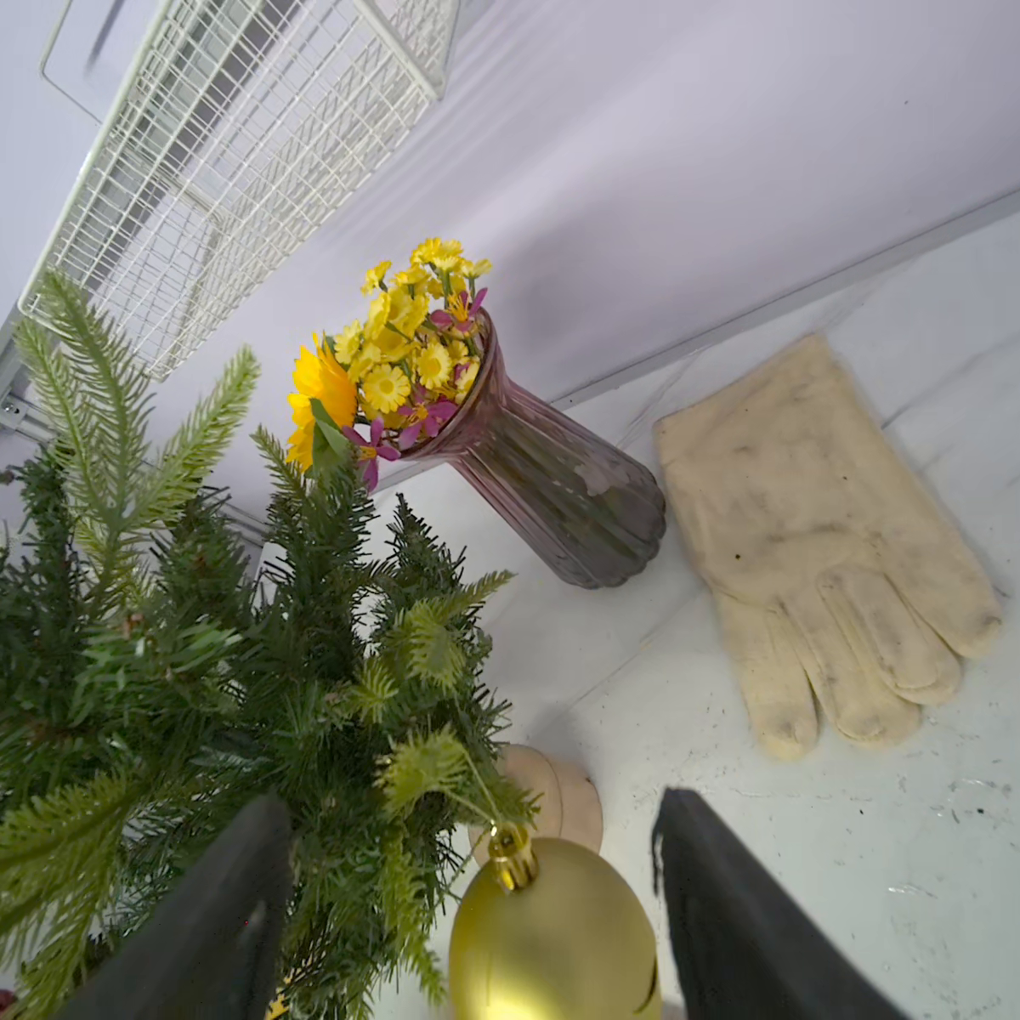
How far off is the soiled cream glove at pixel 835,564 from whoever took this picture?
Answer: approx. 13.2 in
